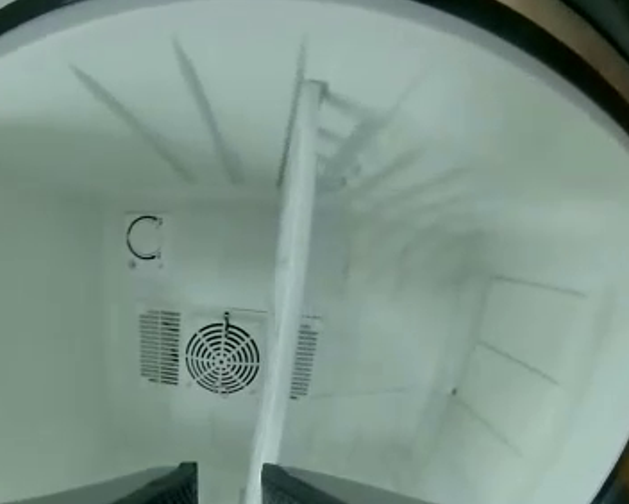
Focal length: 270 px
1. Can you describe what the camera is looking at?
The camera is looking into a pale, mostly empty compartment with smooth walls and some ridges along its sides. Vents are set into the far wall, and a long white strip runs through the middle of the view. Parts of the gripper show at the bottom edge.
2. Depth estimate for pixel (227, 115), please. Answer in a sentence.
The camera is 5 inches from pixel (227, 115).
3. Who's farther from the camera here, pixel (67, 149) or the round fan grille @ (224, 352)? Answer in a sentence.
That would be the round fan grille @ (224, 352).
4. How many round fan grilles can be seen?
There is one round fan grille.
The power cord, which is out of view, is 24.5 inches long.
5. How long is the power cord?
The power cord is 24.5 inches long.
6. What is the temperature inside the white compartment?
I can't tell from a photo.
